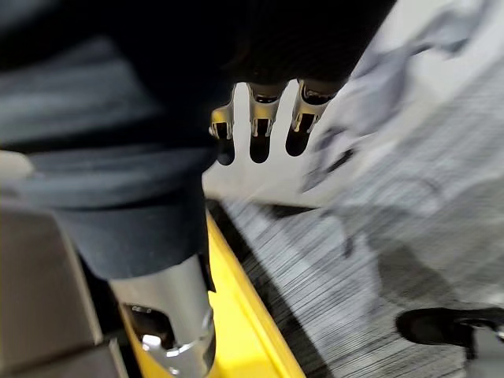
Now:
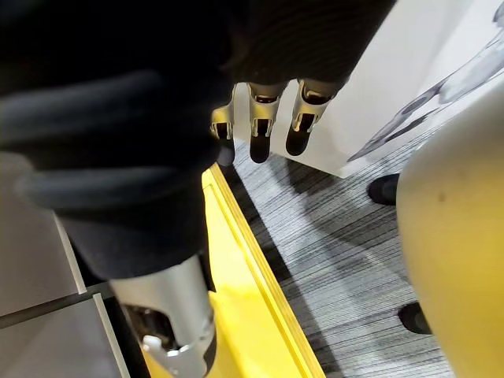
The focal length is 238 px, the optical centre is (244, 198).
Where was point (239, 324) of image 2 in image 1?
[233, 359]
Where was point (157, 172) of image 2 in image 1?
on the gripper
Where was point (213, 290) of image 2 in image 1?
on the gripper
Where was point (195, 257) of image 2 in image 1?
on the gripper
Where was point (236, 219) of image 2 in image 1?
[223, 255]
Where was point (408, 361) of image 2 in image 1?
out of view
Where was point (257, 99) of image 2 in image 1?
on the gripper
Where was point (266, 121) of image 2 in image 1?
on the gripper
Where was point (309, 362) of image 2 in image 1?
out of view
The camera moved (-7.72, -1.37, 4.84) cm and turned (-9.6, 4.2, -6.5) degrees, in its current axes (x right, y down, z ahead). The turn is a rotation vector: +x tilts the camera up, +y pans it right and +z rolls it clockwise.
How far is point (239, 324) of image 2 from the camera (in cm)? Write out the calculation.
Match in image 1: (233, 359)
Lens distortion: small
Without the rotation = (233, 359) rotated by (9.6, -4.2, 6.5) degrees = (203, 304)
Disparity in x = 203 - 239 = -36 px
Pixels from centre = 203 - 244 = -41 px
Depth = (focal length · move right - pixels from centre · move ahead) / disparity = (238 · (-7.72) - (-41) · 4.84) / (-36) = (-1837.36 - (-198.44)) / (-36) = -1638.92 / (-36) = 45.5 cm
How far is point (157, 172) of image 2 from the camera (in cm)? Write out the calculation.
Match in image 1: it moves with the camera, so can't triangulate
Estimated depth ≈ 5.2 cm
